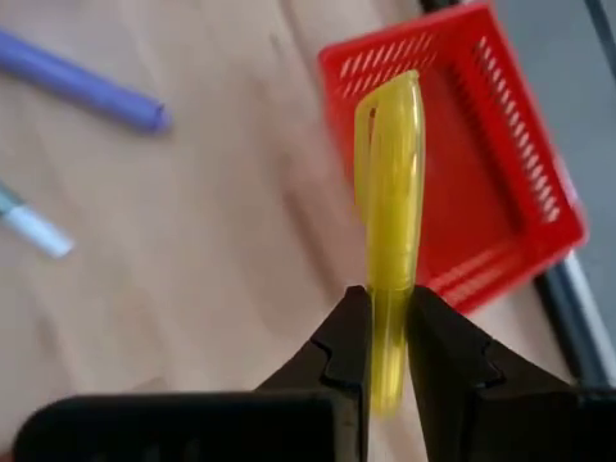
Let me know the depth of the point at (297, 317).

0.250 m

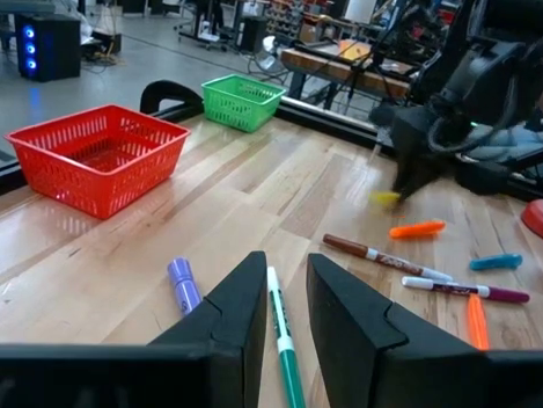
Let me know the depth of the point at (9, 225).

0.309 m

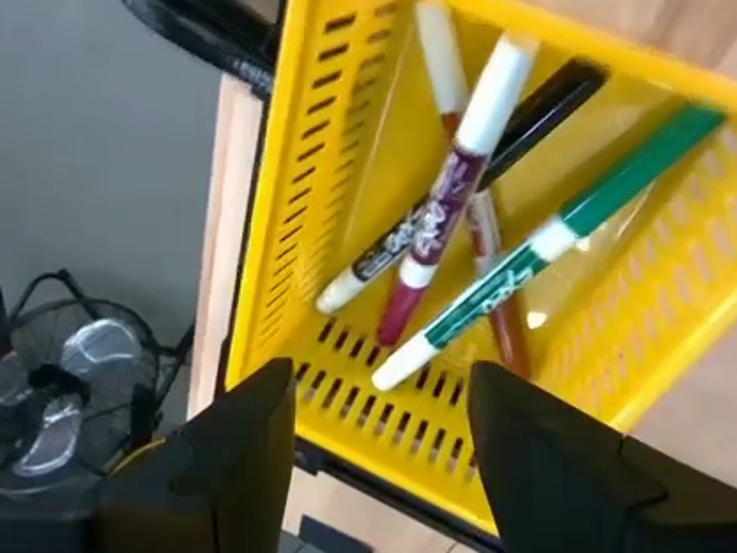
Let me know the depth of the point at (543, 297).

0.202 m

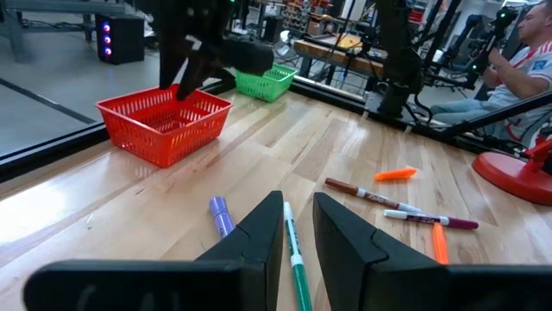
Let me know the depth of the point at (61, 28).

3.328 m

